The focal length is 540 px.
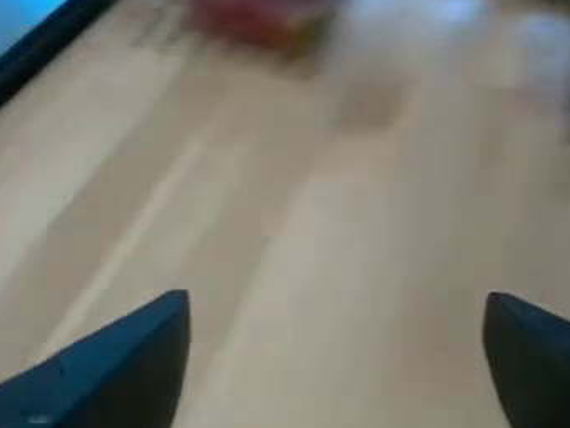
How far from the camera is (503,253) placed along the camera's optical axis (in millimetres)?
372

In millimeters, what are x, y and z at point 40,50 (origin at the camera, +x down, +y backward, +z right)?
(-133, -444, -199)

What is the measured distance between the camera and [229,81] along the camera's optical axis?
0.455m

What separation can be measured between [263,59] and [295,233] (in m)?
0.183

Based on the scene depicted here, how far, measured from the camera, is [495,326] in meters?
0.101

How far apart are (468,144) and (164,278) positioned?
259mm

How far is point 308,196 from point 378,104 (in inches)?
4.63

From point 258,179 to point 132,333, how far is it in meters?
0.316

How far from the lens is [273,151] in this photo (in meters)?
0.412

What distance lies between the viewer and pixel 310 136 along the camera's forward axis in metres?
0.424

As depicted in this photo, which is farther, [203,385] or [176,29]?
[176,29]

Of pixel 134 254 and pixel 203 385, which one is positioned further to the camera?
pixel 134 254

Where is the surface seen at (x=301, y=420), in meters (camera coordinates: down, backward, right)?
(0.115, -0.300, 0.009)

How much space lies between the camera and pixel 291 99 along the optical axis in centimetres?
44.8

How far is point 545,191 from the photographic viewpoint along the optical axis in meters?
0.409

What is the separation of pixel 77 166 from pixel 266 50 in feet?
0.641

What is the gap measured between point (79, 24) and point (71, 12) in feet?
0.036

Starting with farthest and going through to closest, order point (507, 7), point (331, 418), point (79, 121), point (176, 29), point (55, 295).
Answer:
point (507, 7) → point (176, 29) → point (79, 121) → point (55, 295) → point (331, 418)

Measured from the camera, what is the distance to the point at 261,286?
34.5 cm

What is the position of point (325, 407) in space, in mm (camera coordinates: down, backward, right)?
(109, -305, 23)

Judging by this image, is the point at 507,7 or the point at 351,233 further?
the point at 507,7

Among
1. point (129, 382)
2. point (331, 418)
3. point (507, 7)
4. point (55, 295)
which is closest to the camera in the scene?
point (129, 382)

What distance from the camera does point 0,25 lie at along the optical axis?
1.877 m
